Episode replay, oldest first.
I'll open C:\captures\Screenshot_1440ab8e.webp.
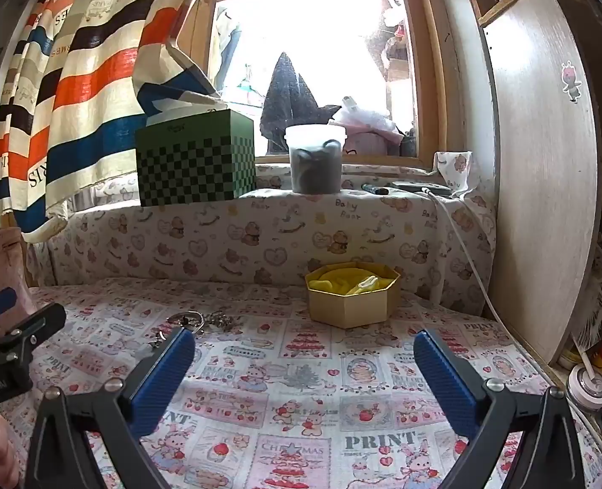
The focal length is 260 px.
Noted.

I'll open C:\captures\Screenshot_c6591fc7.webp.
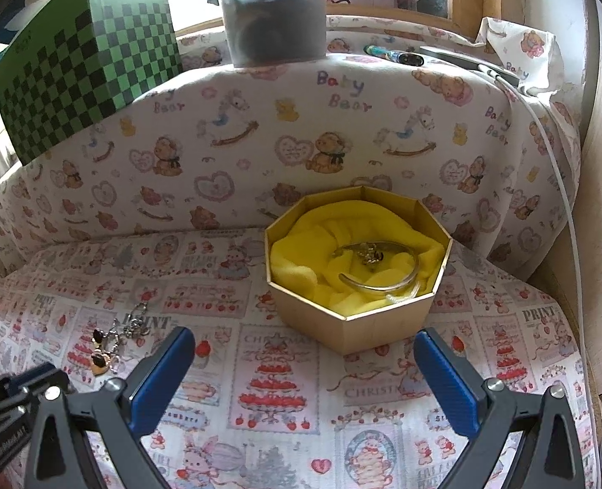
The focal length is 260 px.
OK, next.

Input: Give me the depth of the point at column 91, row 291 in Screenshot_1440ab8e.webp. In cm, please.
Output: 36.8
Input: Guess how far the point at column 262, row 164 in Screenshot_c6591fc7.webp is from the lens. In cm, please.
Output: 19.3
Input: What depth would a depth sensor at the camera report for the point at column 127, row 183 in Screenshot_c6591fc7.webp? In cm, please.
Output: 20.2
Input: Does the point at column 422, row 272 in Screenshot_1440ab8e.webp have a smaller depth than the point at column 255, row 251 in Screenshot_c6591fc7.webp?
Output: No.
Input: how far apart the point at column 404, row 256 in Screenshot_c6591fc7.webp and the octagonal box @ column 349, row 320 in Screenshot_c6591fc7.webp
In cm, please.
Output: 7.4
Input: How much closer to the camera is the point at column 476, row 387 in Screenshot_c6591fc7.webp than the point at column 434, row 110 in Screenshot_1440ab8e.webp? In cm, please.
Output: 37.8
